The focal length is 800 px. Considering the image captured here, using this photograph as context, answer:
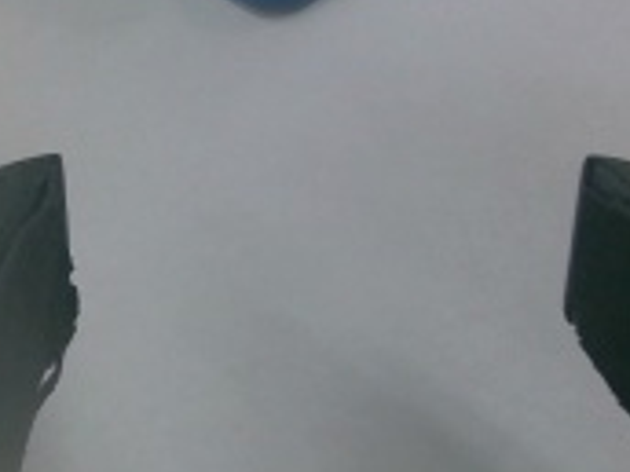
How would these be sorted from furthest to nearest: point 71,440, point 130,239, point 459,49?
point 459,49
point 130,239
point 71,440

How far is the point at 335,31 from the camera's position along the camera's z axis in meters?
0.197

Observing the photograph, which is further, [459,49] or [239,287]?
[459,49]

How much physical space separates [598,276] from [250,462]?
71mm

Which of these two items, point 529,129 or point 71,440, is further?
point 529,129

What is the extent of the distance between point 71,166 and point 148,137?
0.018 metres

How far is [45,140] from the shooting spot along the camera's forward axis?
0.178 meters

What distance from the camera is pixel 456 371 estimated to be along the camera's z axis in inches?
5.79

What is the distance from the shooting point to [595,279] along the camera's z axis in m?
0.093

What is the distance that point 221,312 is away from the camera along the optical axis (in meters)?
0.154

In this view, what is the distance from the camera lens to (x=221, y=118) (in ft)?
0.595

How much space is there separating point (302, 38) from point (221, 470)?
10.7cm

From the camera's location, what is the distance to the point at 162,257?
0.527 feet

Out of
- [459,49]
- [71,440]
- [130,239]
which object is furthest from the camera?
[459,49]

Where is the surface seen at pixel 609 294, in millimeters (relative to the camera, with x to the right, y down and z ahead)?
(32, 6, 90)

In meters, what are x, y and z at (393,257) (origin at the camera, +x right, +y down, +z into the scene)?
(0.015, 0.004, 0.160)

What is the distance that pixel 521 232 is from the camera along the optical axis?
0.163 meters

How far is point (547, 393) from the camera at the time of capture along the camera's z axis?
0.475 feet

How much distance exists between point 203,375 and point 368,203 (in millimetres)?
50

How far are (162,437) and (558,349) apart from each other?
0.072 meters

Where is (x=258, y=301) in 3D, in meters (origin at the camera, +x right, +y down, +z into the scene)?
(-0.011, 0.012, 0.155)

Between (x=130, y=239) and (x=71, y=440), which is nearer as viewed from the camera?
(x=71, y=440)

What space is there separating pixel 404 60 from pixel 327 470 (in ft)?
0.325
